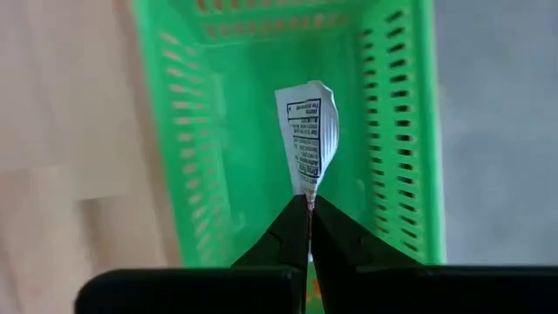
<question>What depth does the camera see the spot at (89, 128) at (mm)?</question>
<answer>Looks like 160 millimeters.</answer>
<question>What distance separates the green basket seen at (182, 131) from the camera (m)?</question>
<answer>About 0.121 meters.</answer>
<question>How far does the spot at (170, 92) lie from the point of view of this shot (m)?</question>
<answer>About 0.114 meters.</answer>
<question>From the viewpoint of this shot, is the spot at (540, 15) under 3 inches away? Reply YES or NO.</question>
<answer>NO</answer>
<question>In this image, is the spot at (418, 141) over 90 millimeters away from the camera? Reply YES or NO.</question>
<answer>YES</answer>
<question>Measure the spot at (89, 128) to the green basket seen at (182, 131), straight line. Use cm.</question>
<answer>About 7.9 centimeters apart.</answer>
